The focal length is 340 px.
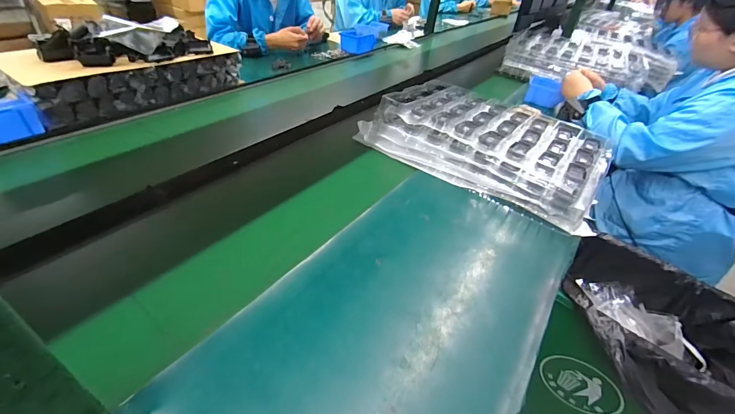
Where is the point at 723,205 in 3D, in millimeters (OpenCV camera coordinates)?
(966, -4, 919)

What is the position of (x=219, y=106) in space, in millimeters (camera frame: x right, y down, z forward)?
(-424, -289, 972)

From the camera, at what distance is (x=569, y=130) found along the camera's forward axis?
0.842 m

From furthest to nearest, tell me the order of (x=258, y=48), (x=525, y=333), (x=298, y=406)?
(x=258, y=48)
(x=525, y=333)
(x=298, y=406)

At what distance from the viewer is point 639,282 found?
0.879 metres

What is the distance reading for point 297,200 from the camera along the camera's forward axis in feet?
2.195

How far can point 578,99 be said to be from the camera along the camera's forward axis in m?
1.029

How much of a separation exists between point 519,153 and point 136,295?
707 mm

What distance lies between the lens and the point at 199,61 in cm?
90.1

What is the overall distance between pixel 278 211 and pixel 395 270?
25.6 centimetres

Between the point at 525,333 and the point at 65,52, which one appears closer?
the point at 525,333

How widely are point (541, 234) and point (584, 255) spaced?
1.375ft

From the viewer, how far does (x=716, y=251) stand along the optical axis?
3.161 feet

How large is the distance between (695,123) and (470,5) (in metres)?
2.034

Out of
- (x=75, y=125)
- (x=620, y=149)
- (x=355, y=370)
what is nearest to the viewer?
(x=355, y=370)

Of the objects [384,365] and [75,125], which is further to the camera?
[75,125]

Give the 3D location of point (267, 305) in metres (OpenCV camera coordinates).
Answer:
(-0.136, 0.134, 0.463)

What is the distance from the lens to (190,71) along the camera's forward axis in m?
0.887

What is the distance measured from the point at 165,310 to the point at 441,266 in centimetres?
42.1

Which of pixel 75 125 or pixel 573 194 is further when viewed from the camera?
pixel 75 125

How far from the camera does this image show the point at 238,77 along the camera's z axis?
3.316 feet

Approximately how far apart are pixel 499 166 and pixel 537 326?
0.345m

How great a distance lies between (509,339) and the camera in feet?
1.525
